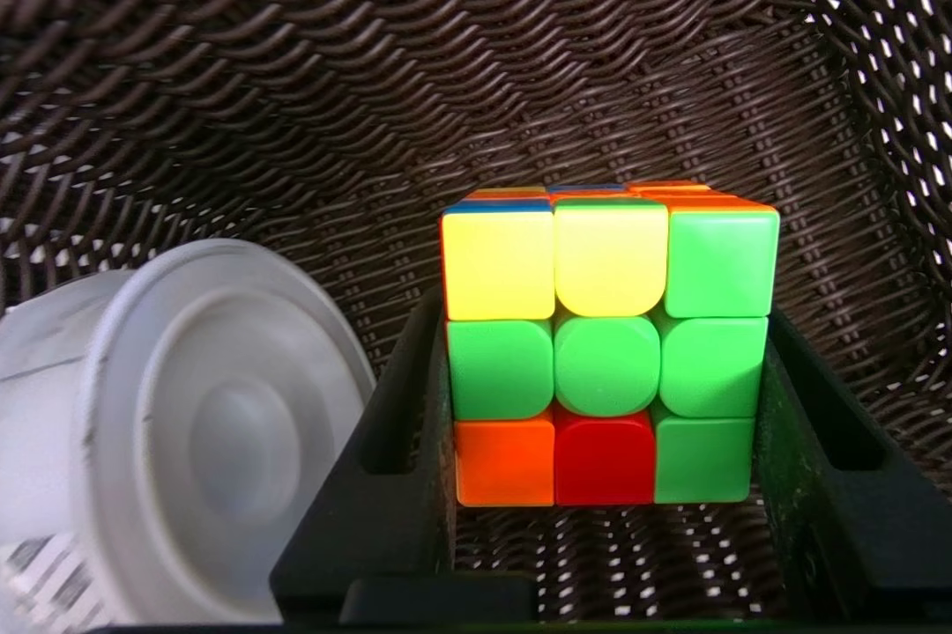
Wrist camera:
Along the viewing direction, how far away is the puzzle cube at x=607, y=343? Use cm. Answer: 10.6 cm.
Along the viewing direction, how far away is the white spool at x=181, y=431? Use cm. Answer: 11.5 cm.
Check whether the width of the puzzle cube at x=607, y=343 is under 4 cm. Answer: Yes.
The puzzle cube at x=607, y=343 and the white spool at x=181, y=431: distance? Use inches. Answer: 3.5 in.
